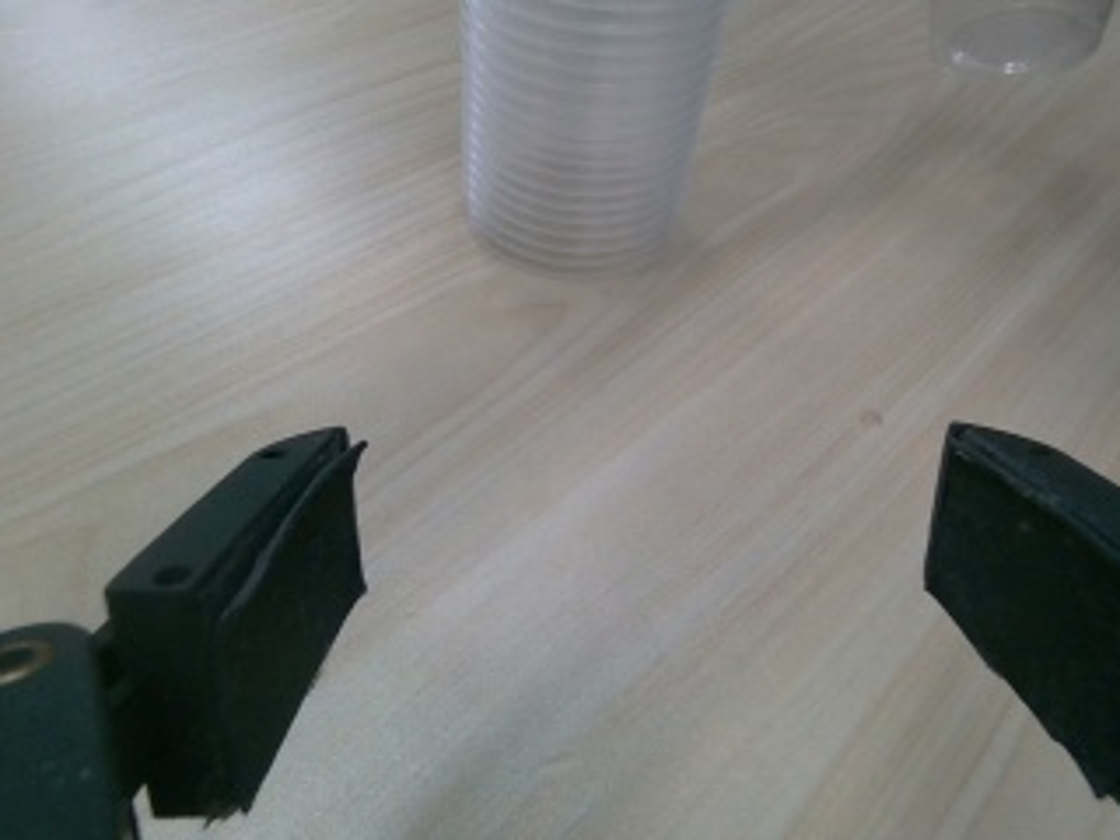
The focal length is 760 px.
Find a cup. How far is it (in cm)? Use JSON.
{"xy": [582, 68], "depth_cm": 18.3}
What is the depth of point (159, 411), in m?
0.19
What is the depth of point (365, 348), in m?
0.21
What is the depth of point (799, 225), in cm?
26.3
